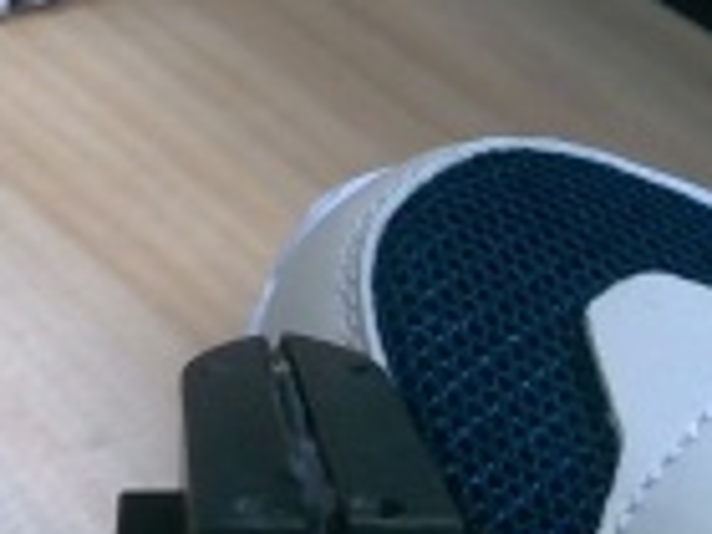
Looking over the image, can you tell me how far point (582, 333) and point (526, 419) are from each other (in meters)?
0.01

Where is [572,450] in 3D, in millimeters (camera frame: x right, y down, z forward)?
(16, 14, 87)

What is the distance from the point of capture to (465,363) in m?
0.09

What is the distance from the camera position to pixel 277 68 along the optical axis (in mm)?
202

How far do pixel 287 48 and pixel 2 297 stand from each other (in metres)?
0.07

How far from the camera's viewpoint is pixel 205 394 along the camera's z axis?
0.09 m

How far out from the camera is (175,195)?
0.583 ft

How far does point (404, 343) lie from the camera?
3.70 inches

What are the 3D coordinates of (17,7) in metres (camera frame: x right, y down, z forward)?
(-0.062, -0.048, 0.200)

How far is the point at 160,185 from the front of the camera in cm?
17.8

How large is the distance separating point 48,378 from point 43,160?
0.141 ft

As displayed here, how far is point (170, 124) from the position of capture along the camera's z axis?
18.8 centimetres

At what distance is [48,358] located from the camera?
0.15 m

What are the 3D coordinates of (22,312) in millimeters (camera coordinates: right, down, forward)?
(-49, 7, 157)

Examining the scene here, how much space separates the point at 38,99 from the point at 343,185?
0.180ft

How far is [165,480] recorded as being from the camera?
145 millimetres

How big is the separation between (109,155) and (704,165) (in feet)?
0.34

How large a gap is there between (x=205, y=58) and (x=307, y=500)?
0.439ft
